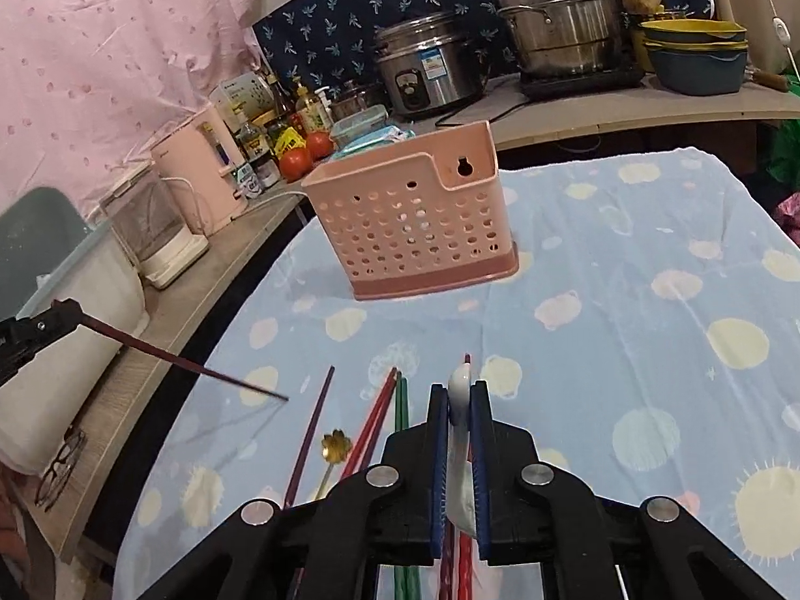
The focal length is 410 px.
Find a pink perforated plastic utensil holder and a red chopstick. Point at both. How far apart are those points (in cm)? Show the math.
Pink perforated plastic utensil holder: pixel (411, 216), depth ≈ 36.5 cm
Red chopstick: pixel (313, 422), depth ≈ 32.0 cm
Difference in the image plane ≈ 19.9 cm
Depth difference = 36.5 − 32.0 = 4.5 cm
Distance = √(difference in the image plane² + depth difference²) = √(19.9² + 4.5²) = 20.4 cm
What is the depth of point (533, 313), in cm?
34.7
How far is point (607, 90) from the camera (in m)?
0.750
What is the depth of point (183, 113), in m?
0.814
